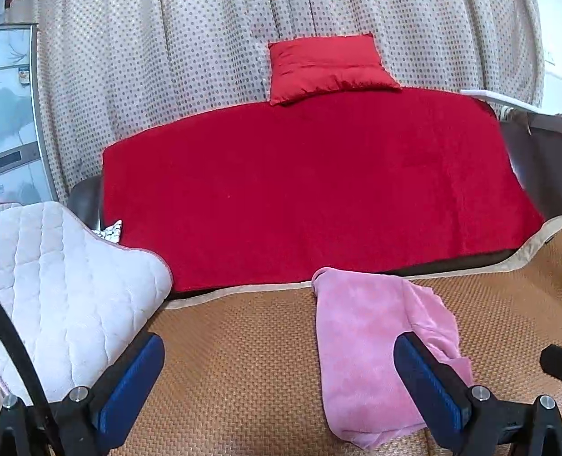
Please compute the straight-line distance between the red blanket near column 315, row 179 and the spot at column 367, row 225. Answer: about 7.2 inches
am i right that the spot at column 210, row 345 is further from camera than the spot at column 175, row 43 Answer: nope
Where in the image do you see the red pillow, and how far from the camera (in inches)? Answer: column 328, row 66, 31.6 inches
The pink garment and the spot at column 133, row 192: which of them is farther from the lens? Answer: the spot at column 133, row 192
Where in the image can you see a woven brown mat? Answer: column 233, row 374
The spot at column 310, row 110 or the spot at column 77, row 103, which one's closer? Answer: the spot at column 310, row 110
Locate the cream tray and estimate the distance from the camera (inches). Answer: I can't find the cream tray in this picture.
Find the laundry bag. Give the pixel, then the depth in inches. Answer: I'd need a view that shows the laundry bag, and this one doesn't.
